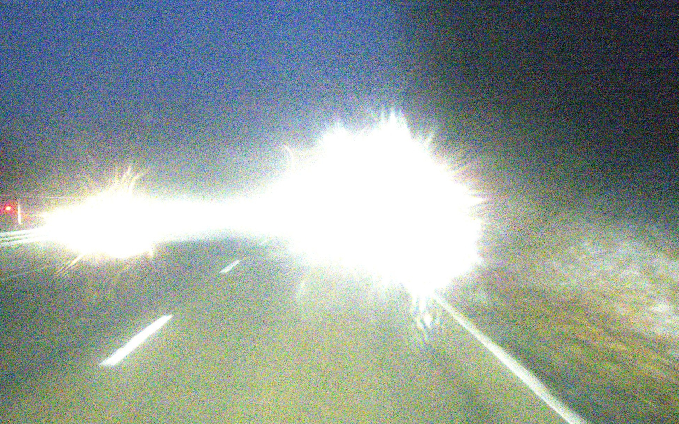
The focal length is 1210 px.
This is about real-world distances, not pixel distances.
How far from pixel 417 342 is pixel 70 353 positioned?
3.46 m

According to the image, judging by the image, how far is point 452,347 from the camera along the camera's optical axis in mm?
11754

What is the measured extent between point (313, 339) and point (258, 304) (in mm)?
3967

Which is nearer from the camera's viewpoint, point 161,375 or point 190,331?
point 161,375

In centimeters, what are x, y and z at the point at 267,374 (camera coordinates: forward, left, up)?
(1020, 58, -140)

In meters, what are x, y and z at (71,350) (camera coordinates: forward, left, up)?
(11.78, 2.58, -1.38)

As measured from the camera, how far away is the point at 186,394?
30.1 feet

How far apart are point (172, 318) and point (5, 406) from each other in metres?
5.81

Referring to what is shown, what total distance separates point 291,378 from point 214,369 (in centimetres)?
83

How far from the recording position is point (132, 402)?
8721 mm

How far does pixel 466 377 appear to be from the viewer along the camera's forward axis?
1012 cm

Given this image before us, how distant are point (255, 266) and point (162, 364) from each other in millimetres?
14135

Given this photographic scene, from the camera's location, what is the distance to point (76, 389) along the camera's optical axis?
30.9ft

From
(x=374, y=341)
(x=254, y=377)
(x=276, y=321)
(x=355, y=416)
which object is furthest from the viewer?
(x=276, y=321)

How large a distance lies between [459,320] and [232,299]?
3.99m

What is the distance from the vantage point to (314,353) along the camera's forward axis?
37.4ft

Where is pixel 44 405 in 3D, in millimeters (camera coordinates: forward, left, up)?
(8667, 2095, -1404)

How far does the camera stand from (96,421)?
26.5 ft

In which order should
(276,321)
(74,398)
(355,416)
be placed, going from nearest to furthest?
(355,416), (74,398), (276,321)

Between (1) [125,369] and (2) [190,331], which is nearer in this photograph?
(1) [125,369]

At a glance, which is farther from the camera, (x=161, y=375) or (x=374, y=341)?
(x=374, y=341)

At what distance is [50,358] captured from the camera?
1111cm

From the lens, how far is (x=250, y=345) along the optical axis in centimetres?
1202
